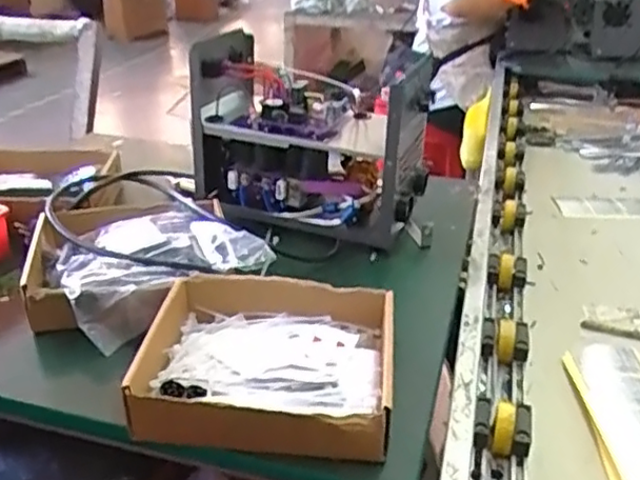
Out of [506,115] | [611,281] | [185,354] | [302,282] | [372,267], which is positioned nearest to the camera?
[185,354]

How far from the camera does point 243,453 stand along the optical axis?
0.536 m

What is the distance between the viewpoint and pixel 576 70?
1.947m

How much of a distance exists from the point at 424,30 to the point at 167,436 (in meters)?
1.802

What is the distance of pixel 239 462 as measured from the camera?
542 millimetres

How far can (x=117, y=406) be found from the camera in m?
0.711

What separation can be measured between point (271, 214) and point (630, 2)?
149.4cm

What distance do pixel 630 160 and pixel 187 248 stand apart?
105.6 cm

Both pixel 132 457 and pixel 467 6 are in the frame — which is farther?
pixel 467 6

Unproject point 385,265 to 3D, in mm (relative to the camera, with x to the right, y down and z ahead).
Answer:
(83, 32, 840)

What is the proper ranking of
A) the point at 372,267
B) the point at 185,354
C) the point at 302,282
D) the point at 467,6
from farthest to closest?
the point at 467,6 → the point at 372,267 → the point at 302,282 → the point at 185,354

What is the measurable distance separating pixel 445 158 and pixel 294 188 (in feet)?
5.227

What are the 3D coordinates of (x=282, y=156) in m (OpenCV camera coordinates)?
(-0.047, -0.106, 0.843)

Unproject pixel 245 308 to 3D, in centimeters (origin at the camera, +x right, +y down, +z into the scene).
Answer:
(-7.5, 7.0, 67.8)

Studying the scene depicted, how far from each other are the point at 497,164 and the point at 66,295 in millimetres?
815

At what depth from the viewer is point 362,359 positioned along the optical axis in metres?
0.630

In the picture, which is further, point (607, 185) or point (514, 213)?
point (607, 185)

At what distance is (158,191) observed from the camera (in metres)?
0.936

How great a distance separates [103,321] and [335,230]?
1.084 feet

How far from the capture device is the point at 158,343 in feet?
1.981

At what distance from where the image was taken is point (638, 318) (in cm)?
89.2

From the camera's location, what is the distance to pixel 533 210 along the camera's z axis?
115.4cm

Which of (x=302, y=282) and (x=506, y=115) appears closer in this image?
(x=302, y=282)
